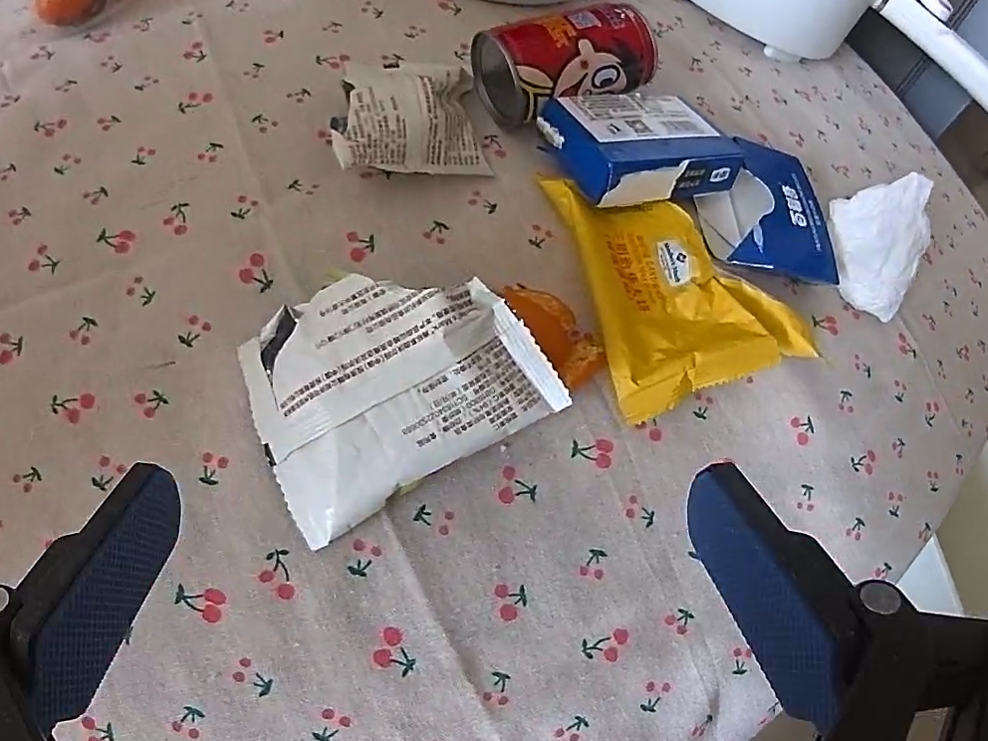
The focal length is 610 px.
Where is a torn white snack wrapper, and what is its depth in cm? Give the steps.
Position in the image: (370, 383)
Opposite edges: (266, 448), (509, 309)
Apparent size = √((509 − 266)² + (448 − 309)²) = 280 px
True size ≈ 9.4 cm
Distance = focal length × true size / apparent size = 610 × 9.4 / 280 = 20.5 cm
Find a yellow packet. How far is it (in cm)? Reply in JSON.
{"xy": [680, 329], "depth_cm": 24.2}
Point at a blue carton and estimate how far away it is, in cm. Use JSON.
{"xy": [630, 149], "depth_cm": 25.3}
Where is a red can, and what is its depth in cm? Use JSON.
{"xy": [597, 46], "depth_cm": 27.2}
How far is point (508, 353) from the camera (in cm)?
19.9
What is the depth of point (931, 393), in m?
0.259
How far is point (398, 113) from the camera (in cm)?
25.5
